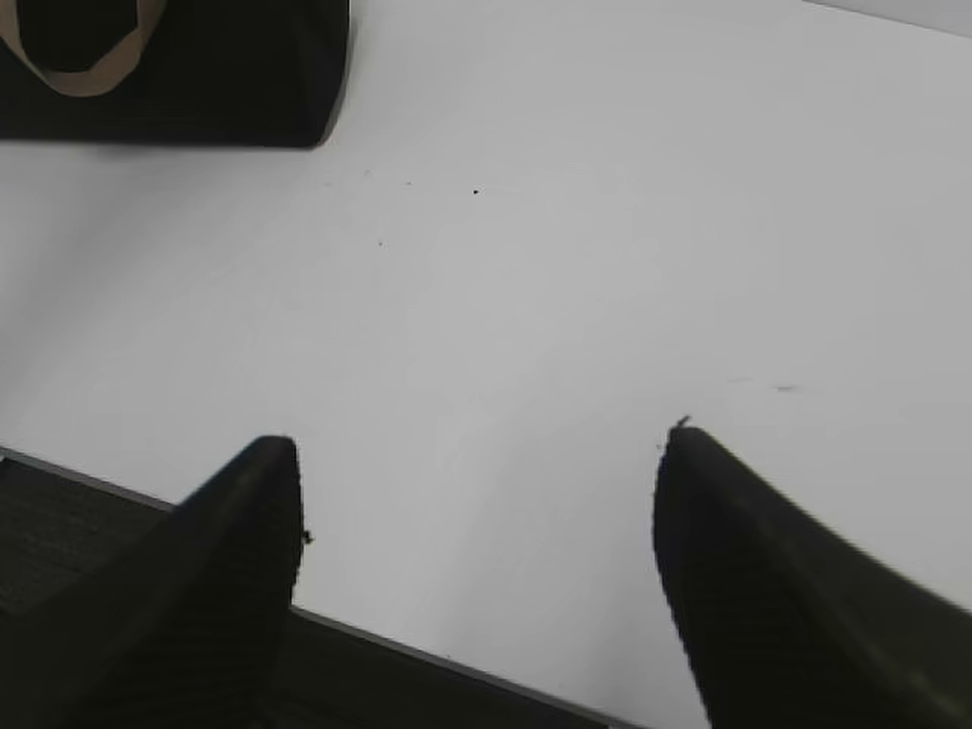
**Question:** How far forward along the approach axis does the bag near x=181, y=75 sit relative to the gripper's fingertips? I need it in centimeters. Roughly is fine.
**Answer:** Roughly 39 cm

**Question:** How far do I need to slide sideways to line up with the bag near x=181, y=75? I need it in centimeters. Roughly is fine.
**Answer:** Left by 17 cm

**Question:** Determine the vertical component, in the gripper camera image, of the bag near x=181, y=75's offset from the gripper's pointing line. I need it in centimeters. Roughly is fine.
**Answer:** Up by 3 cm

